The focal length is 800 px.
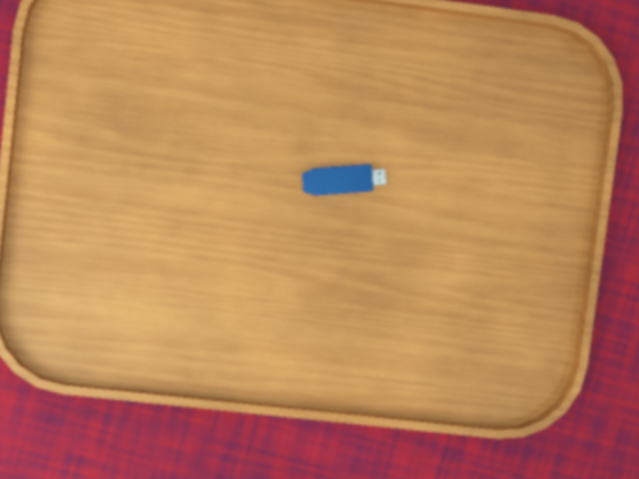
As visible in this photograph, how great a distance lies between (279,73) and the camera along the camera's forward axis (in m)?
0.416

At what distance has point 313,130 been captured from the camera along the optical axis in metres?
0.419

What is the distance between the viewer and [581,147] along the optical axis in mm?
441

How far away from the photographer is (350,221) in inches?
16.63

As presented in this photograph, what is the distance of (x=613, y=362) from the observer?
44.8 centimetres

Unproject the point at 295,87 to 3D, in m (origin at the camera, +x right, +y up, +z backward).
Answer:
(-0.013, 0.078, -0.418)

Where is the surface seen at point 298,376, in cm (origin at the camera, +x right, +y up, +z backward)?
(-1.1, -7.2, -41.9)

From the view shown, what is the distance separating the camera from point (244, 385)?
415 millimetres

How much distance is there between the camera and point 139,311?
1.333 feet

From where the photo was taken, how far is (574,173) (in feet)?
1.444
